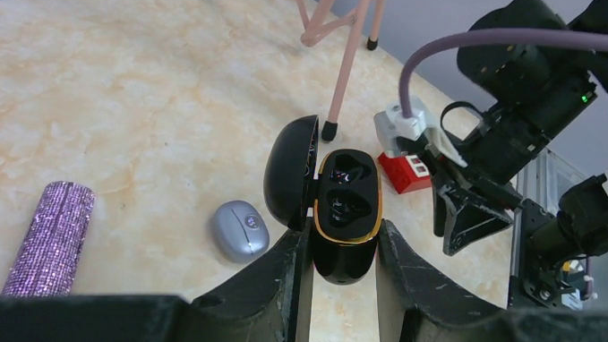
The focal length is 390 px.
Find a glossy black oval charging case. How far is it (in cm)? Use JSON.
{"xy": [343, 195], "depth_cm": 12.9}
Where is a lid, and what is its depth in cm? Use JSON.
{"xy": [290, 168], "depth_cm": 12.4}
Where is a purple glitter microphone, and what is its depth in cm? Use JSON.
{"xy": [42, 273], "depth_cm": 26.7}
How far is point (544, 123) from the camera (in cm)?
32.0
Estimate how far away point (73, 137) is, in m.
0.372
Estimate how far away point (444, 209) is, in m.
0.410
